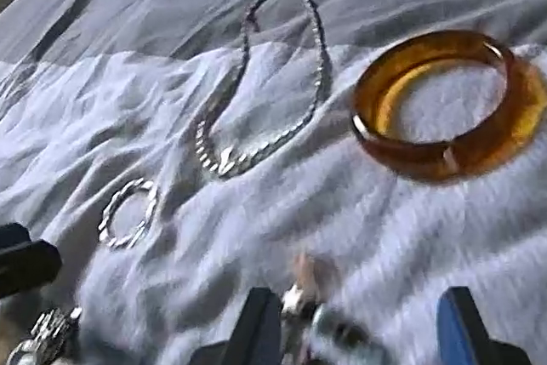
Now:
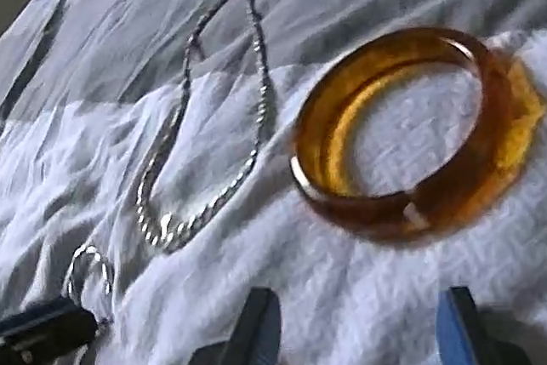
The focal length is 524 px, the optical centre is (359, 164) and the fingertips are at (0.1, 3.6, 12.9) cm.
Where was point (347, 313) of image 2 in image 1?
[389, 228]
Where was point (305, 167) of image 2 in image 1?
[362, 118]
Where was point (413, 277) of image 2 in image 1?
[445, 203]
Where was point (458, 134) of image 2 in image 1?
[483, 111]
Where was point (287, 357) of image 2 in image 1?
[335, 261]
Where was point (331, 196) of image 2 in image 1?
[383, 140]
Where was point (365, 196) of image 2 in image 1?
[411, 143]
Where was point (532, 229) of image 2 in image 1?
[536, 178]
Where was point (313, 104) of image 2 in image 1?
[369, 76]
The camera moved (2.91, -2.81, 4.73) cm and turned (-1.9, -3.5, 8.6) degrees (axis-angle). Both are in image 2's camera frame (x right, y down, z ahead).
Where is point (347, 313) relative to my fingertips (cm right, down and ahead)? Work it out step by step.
Match in image 1: (389, 228)
Lens distortion: small
Corrected for the turn = (389, 228) rotated by (1.9, 3.5, -8.6) degrees = (429, 203)
Parallax in y = 203 - 313 = -110 px
Pixels from centre = 203 - 164 = 39 px
Depth = (focal length × move down - pixels from centre × move ahead) / parallax = (524 × (-2.81) - 39 × 4.73) / (-110) = (-1472.44 - 184.47) / (-110) = -1656.91 / (-110) = 15.1 cm
Right of the camera = (x - centre x) × depth / focal length = (347 - 359) × 15.1 / 524 = -0.3 cm
Down from the camera = (y - centre y) × depth / focal length = (313 - 164) × 15.1 / 524 = 4.3 cm
From the fingertips = (right, down, depth) - fingertips = (-0.3, 4.3, 15.1) - (0.1, 3.6, 12.9) = (-0.4, 0.7, 2.2) cm
If I closed now, would that point be between the fingertips? no
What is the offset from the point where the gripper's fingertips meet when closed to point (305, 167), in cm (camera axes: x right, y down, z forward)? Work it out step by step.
Match in image 1: (362, 118)
Lens distortion: small
Corrected for the turn = (362, 118) rotated by (1.9, 3.5, -8.6) degrees = (386, 98)
Parallax in x = 386 - 305 = 81 px
Pixels from centre = 386 - 359 = 27 px
Depth = (focal length × move right - pixels from centre × move ahead) / parallax = (524 × 2.91 - 27 × 4.73) / 81 = (1524.84 - 127.71) / 81 = 1397.13 / 81 = 17.2 cm
Right of the camera = (x - centre x) × depth / focal length = (305 - 359) × 17.2 / 524 = -1.8 cm
Down from the camera = (y - centre y) × depth / focal length = (167 - 164) × 17.2 / 524 = 0.1 cm
From the fingertips = (right, down, depth) - fingertips = (-1.8, 0.1, 17.2) - (0.1, 3.6, 12.9) = (-1.9, -3.5, 4.3) cm
If I closed now, would that point be between the fingertips? no
